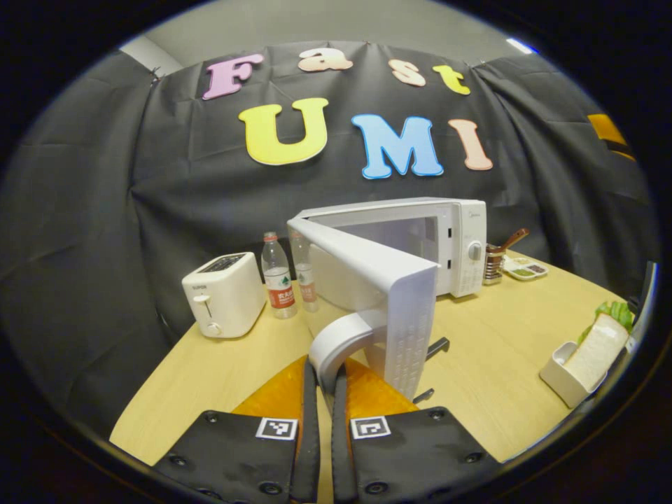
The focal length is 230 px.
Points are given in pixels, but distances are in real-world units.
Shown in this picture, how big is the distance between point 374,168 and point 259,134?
1.480ft

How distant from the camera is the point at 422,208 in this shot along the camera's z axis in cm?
43.7

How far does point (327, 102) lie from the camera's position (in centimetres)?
69.7

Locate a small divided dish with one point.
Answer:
(525, 270)

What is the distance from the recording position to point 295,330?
47.9 cm

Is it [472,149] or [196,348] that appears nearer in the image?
[196,348]

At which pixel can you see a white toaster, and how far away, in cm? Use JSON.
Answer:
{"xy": [224, 293], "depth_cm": 42.2}

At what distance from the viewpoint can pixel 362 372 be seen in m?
0.110

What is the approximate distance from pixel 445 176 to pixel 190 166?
1.005m

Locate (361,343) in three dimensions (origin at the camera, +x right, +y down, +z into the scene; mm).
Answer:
(15, 58, 115)

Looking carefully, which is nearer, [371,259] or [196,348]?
[371,259]

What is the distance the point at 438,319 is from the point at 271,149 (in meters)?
0.784

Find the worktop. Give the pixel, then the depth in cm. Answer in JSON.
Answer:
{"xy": [491, 349], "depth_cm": 29.9}

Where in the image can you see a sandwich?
(596, 346)

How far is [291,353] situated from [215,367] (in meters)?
0.162

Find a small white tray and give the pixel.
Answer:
(558, 374)

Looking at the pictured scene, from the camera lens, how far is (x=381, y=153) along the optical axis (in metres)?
0.762

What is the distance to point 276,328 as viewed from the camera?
48.9 centimetres

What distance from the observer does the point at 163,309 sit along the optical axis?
28.68 inches

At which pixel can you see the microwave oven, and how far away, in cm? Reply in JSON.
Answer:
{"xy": [436, 241], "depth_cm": 48.2}

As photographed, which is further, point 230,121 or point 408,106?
point 408,106

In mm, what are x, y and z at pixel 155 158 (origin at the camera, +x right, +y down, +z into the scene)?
(-711, -435, 599)

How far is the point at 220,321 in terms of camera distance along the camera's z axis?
16.86 inches
